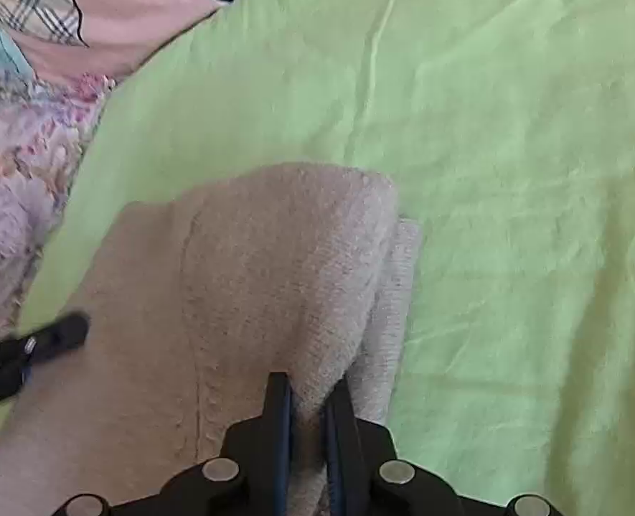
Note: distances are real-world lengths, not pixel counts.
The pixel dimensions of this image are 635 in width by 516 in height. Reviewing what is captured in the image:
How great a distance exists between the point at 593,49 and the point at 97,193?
1.479 ft

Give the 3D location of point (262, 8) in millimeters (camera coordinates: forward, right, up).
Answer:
(340, -46, 217)

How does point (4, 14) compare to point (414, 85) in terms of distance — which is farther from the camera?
point (4, 14)

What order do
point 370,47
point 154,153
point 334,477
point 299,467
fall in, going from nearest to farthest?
point 334,477, point 299,467, point 370,47, point 154,153

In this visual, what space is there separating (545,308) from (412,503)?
89 mm

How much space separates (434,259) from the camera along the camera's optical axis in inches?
6.29

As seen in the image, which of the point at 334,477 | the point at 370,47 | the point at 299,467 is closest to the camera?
the point at 334,477

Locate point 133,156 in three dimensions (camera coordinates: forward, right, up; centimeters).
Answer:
(38.6, -17.2, 9.7)

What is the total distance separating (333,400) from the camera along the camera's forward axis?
10.6cm

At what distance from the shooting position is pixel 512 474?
4.50 inches

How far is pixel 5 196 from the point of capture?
50.0cm

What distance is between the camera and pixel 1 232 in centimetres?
49.0

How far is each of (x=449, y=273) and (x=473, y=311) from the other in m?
0.018

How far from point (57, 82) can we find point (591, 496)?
0.773 m

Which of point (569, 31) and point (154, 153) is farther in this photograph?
point (154, 153)

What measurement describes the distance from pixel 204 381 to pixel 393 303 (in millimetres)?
67

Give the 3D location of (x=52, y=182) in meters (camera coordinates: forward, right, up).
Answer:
(0.539, -0.373, 0.110)

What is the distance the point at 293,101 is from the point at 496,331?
181 mm

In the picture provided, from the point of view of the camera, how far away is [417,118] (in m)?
0.192

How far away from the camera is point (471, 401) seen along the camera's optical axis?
133 mm

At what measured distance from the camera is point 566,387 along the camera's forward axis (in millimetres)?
117

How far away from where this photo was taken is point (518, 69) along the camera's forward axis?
0.558ft

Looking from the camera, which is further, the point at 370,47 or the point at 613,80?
the point at 370,47
